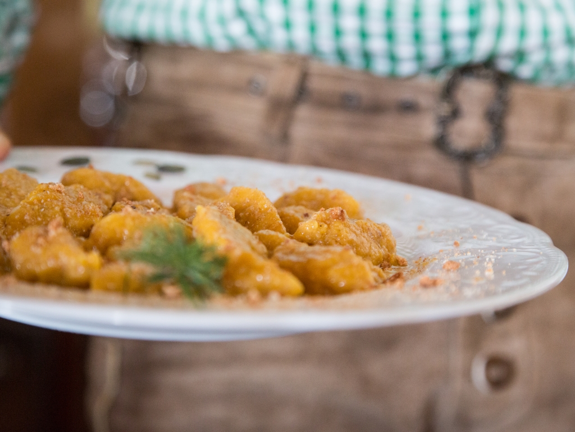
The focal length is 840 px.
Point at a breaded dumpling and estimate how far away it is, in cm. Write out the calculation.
Pixel: (351, 235)
Opposite edges: (301, 223), (404, 260)
Span in pixels = sqrt((404 - 301)^2 + (260 - 223)^2) = 109 px
True span ≈ 4.9 cm
Distance from the camera = focal length * true span / span in pixels = 840 * 4.9 / 109 = 37.8 cm
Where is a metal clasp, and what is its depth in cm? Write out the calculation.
Pixel: (455, 113)
Opposite edges: (462, 193), (479, 64)
Span in pixels = sqrt((479 - 462)^2 + (193 - 64)^2) = 130 px
True span ≈ 9.0 cm
Distance from the camera = focal length * true span / span in pixels = 840 * 9.0 / 130 = 58.2 cm
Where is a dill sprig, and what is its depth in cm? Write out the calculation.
Pixel: (180, 261)
Opposite edges: (141, 242), (220, 280)
Span in pixels = sqrt((220 - 141)^2 + (280 - 242)^2) = 88 px
True span ≈ 3.3 cm
Distance from the camera = focal length * true span / span in pixels = 840 * 3.3 / 88 = 31.5 cm
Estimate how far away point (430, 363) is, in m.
0.628
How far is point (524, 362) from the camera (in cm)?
62.6
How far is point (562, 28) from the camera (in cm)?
56.6
